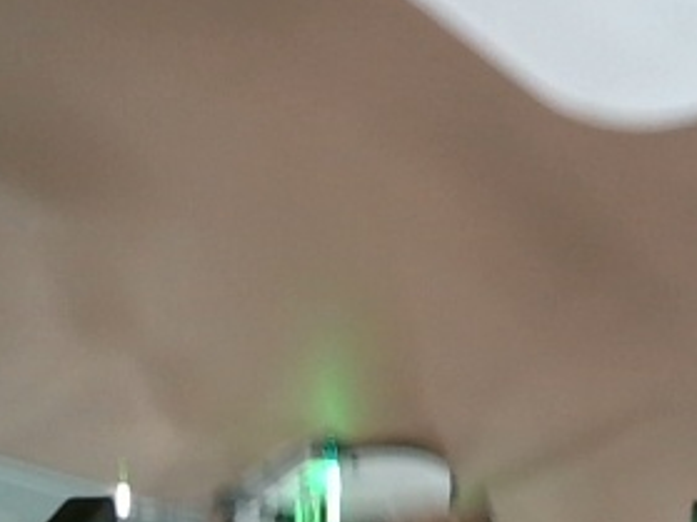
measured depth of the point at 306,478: 91.4 centimetres.
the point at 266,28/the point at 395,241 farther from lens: The point at 395,241.
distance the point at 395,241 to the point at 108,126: 20.4 centimetres.
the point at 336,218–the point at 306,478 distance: 35.8 centimetres.
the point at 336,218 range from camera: 63.8 centimetres.
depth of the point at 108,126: 56.2 centimetres.
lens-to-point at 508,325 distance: 75.4 centimetres.
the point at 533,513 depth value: 105.4 centimetres.
